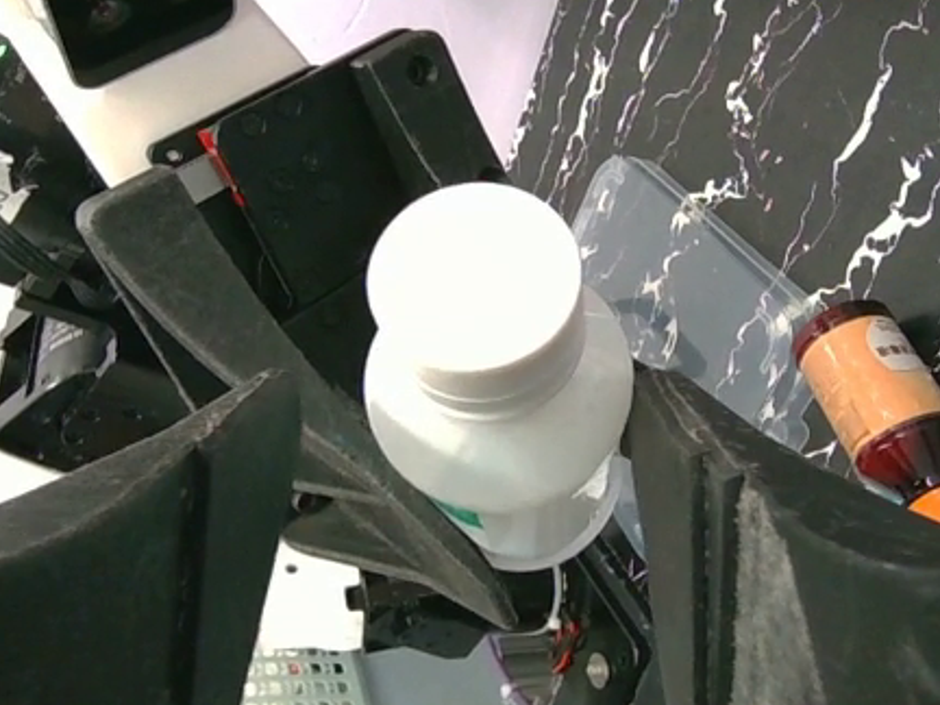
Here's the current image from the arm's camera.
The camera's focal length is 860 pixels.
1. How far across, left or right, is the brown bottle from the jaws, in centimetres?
right 15.2 cm
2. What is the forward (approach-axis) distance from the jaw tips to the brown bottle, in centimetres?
8.3 cm
